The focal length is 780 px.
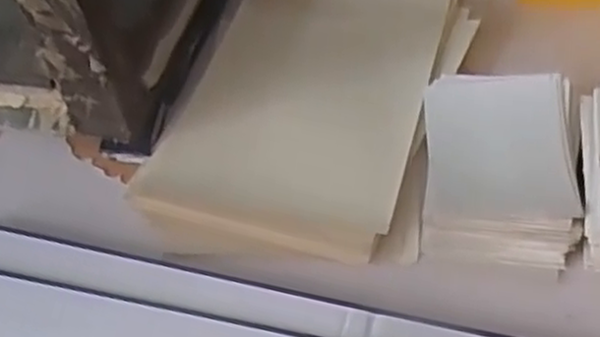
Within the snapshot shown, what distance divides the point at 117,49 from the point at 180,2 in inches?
3.63

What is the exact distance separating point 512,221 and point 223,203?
0.609 ft

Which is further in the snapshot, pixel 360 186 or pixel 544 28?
pixel 544 28

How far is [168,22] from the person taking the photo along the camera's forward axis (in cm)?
54.5

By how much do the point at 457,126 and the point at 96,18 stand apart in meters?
0.223

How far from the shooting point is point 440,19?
0.579 m

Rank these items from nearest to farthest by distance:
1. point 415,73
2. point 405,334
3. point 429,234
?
point 405,334 < point 429,234 < point 415,73

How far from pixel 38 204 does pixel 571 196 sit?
33.7 centimetres

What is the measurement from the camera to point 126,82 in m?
0.501

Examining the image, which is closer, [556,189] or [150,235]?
[556,189]

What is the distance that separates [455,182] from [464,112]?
0.053 m

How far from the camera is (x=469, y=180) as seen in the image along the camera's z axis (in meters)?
0.449

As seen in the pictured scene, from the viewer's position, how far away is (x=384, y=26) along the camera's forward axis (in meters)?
0.580

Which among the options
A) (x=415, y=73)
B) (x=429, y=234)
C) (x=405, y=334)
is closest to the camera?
(x=405, y=334)

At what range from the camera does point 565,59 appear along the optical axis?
55.3cm

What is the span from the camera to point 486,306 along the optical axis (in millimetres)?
440

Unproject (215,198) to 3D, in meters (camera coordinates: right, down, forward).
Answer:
(-0.055, 0.020, 0.510)

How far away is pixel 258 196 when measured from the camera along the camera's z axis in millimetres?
510

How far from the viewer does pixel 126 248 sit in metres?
0.493

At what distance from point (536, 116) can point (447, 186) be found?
7.6 centimetres

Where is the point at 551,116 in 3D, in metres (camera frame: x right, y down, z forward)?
(0.154, -0.032, 0.469)

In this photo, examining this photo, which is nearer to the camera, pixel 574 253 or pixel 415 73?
pixel 574 253

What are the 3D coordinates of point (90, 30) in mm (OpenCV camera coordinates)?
(-120, -79, 458)
